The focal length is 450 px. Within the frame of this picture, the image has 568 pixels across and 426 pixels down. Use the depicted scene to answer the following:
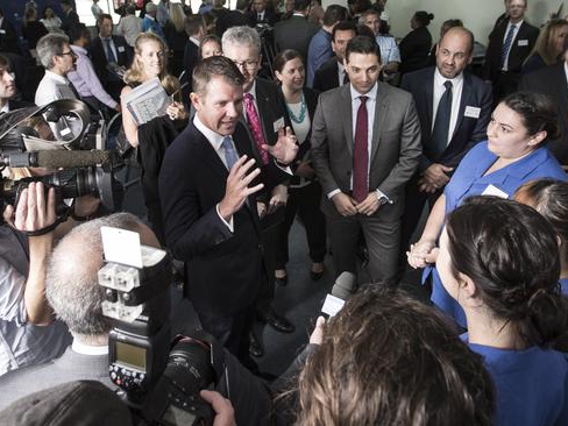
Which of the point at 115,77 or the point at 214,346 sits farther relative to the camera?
the point at 115,77

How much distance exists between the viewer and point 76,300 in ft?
3.21

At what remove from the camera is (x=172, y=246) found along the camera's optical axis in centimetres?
181

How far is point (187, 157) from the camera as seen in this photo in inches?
69.9

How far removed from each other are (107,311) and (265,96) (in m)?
2.02

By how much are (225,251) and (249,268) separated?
0.15 meters

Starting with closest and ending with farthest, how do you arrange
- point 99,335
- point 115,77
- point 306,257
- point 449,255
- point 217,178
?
point 99,335 < point 449,255 < point 217,178 < point 306,257 < point 115,77

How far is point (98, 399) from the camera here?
0.63 meters

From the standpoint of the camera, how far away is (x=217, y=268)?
6.39 ft

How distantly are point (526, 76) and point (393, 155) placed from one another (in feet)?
4.15

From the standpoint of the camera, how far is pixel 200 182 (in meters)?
1.81

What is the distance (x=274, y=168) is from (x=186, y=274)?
2.51 feet

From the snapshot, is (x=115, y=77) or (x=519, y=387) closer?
(x=519, y=387)

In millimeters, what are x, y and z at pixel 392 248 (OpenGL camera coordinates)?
(651, -213, -2722)

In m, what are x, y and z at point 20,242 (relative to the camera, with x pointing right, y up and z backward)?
(-0.90, -0.10, -1.49)

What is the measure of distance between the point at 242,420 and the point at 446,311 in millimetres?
1195

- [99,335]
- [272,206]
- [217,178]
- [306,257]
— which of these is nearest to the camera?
[99,335]

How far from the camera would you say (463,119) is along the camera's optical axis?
2.77 metres

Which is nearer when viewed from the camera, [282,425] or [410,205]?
[282,425]

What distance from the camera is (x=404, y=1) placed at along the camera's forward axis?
9886 millimetres

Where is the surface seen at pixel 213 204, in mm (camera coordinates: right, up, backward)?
(-297, 37, -1867)

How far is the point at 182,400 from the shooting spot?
0.82 meters

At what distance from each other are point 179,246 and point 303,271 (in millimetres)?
1779
